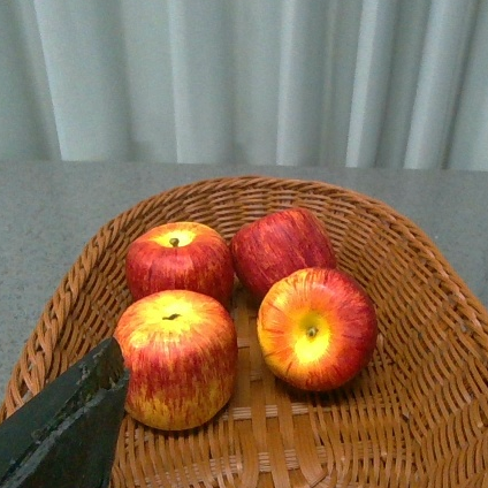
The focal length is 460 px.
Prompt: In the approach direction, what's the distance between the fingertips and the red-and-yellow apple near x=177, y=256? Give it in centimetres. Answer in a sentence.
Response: Along the gripper's pointing direction, the red-and-yellow apple near x=177, y=256 lies ahead of the fingertips by 16.9 centimetres.

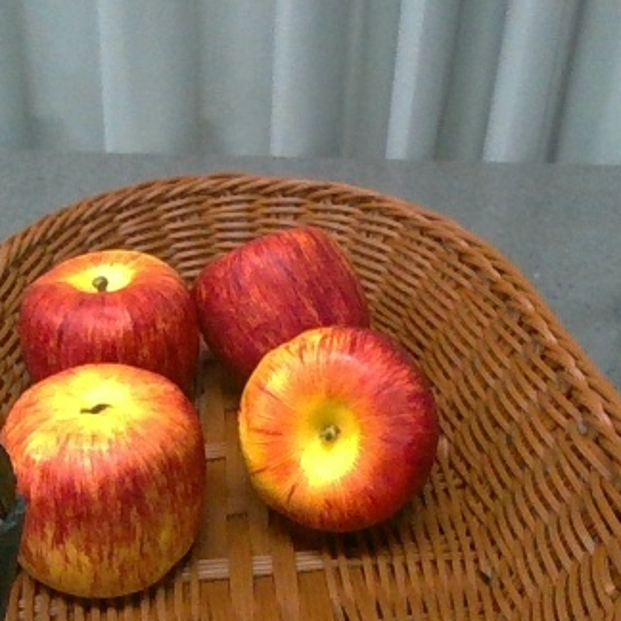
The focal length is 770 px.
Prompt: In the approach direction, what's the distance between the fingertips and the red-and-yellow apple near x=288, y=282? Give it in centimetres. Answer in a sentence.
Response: Along the gripper's pointing direction, the red-and-yellow apple near x=288, y=282 lies ahead of the fingertips by 18.1 centimetres.

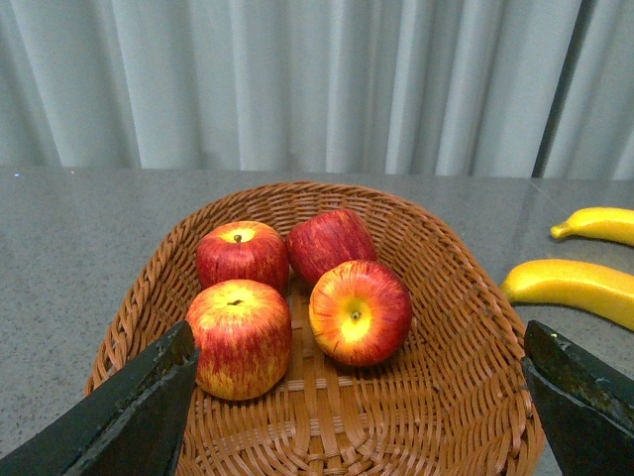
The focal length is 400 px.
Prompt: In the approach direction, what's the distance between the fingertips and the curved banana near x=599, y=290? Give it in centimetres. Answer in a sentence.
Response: Along the gripper's pointing direction, the curved banana near x=599, y=290 lies ahead of the fingertips by 19.0 centimetres.

